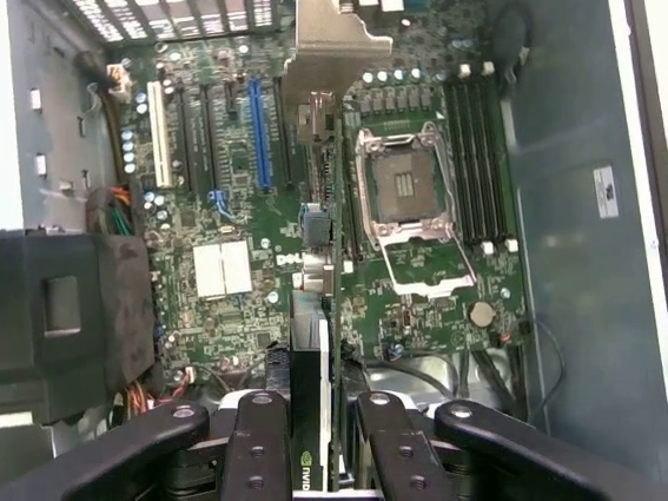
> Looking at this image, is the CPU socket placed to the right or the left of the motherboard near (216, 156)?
Right.
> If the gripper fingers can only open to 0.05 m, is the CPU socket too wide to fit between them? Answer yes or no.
Yes.
